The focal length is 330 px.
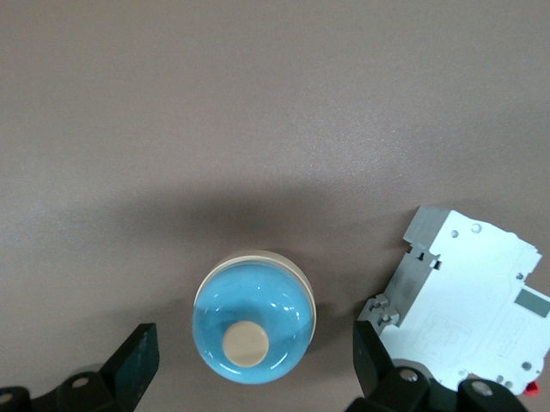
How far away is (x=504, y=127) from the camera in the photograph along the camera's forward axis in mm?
167

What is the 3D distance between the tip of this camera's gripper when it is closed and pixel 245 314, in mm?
24

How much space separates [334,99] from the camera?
170 mm

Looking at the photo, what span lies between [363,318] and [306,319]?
0.038 metres

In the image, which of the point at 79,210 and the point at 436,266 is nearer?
the point at 436,266

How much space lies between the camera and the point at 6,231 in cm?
18.3

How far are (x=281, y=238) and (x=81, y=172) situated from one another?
0.114 metres

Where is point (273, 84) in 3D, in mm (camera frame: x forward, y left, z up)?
(171, 2, 63)

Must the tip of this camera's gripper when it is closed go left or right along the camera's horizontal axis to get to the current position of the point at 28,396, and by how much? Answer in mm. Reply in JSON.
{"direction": "left", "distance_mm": 64}

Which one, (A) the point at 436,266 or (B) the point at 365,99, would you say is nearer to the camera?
(A) the point at 436,266

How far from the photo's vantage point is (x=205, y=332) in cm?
14.8

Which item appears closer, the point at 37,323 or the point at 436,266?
the point at 436,266

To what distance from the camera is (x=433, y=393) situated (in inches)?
3.96

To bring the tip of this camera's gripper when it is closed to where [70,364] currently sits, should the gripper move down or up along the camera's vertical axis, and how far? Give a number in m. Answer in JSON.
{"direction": "down", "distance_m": 0.029}

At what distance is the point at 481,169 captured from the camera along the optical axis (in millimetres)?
169

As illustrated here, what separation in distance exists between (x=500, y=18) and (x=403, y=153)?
0.264 ft

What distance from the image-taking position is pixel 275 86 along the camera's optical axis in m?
0.171

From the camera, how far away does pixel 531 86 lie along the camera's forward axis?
16.5 centimetres

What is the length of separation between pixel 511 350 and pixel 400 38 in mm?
154

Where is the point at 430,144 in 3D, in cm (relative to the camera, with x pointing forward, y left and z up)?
(16.9, -7.8, 3.2)

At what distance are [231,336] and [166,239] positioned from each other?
6.7 cm

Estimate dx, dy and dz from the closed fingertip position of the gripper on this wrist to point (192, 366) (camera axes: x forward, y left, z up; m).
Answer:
(0.020, 0.036, -0.029)

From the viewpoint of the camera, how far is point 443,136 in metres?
0.169

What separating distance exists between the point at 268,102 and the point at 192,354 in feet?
0.470

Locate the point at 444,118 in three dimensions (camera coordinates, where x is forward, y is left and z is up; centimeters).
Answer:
(16.8, -8.5, 4.5)
